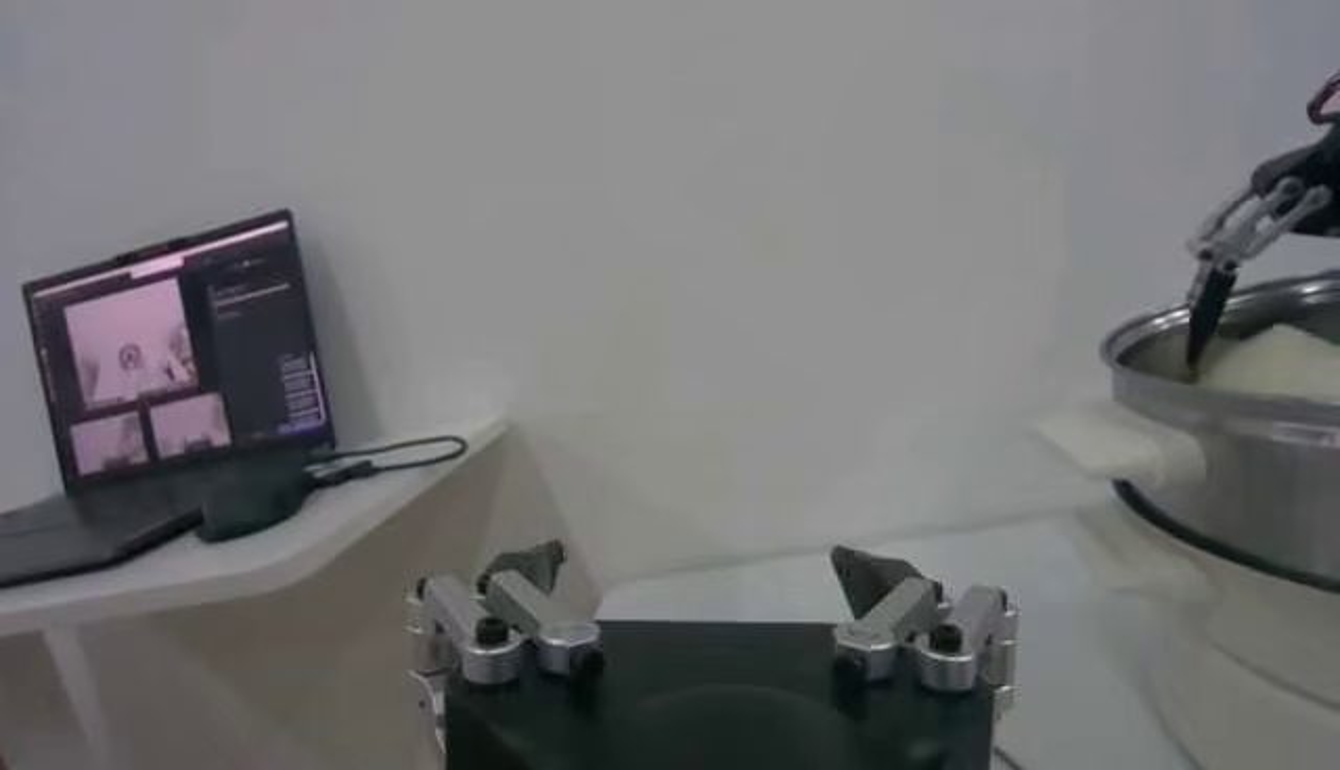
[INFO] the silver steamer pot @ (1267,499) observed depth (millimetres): 267
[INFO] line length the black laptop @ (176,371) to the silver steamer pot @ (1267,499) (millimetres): 907
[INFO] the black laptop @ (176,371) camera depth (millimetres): 740
